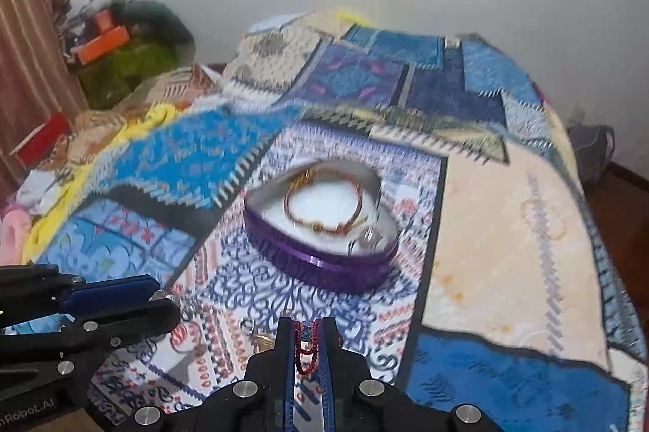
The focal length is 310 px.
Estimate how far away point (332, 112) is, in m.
0.34
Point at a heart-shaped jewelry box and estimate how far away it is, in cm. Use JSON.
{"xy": [348, 257], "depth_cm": 17.1}
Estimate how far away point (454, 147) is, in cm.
29.3
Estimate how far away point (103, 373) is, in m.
0.15
